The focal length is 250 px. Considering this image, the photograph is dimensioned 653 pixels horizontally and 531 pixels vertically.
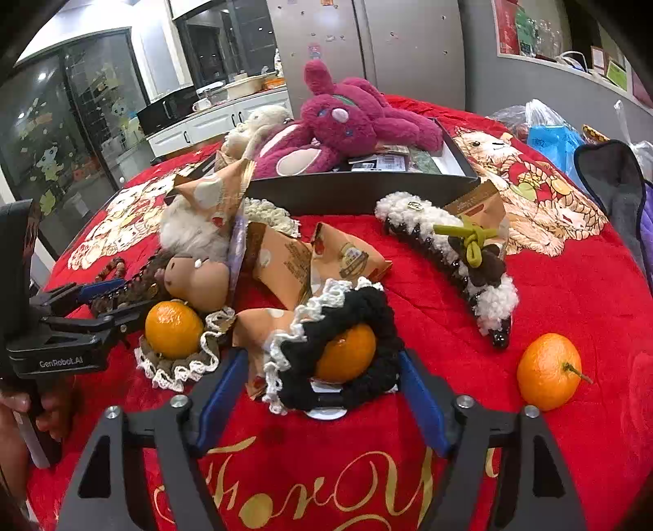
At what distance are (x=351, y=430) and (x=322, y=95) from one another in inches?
11.34

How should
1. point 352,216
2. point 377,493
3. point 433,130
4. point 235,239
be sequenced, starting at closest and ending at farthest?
point 377,493, point 235,239, point 352,216, point 433,130

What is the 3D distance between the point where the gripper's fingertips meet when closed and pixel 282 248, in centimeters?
6.1

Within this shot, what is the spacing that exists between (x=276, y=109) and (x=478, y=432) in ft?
1.059

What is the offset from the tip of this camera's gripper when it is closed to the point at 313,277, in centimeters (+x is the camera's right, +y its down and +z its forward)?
(-0.5, -3.9, 0.5)

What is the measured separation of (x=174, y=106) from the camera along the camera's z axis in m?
1.271

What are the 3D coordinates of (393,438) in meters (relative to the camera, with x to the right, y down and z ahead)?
(0.031, 0.067, 0.090)

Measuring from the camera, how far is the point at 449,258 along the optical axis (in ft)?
0.439

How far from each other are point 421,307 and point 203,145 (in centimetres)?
73.3

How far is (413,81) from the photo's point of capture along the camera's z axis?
0.828 metres

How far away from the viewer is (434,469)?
77 millimetres

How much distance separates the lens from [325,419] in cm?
10.1

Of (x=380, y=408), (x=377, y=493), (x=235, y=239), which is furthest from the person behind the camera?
(x=235, y=239)

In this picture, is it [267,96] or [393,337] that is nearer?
[393,337]

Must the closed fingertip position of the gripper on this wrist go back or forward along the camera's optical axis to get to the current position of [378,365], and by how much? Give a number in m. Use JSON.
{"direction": "back", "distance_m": 0.030}

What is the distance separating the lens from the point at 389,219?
166 mm

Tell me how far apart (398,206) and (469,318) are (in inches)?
3.44

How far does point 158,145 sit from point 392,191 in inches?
85.41

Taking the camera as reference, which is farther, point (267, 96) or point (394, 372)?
point (267, 96)

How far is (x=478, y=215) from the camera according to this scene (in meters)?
0.134

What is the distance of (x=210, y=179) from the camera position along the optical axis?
147 millimetres

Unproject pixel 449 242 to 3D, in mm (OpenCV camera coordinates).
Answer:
(74, -23, 130)

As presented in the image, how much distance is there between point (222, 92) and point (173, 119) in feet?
1.411

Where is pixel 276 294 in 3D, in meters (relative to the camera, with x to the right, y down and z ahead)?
(-0.026, 0.007, 0.143)

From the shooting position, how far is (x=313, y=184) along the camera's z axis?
185 millimetres

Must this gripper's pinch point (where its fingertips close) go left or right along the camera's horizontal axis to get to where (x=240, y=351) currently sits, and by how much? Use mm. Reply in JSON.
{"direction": "left", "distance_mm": 37}
